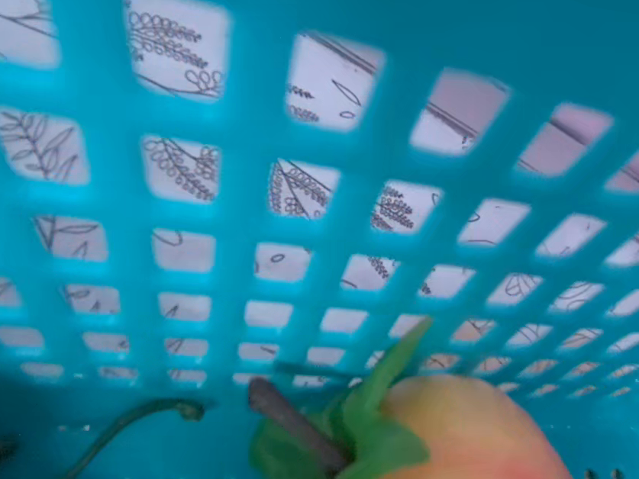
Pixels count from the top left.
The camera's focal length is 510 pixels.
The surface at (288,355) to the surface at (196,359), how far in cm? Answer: about 1.5 centimetres
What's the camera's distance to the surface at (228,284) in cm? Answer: about 7.1 centimetres
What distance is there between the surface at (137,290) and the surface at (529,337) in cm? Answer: about 6.1 centimetres
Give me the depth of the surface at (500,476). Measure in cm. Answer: about 7.6 centimetres
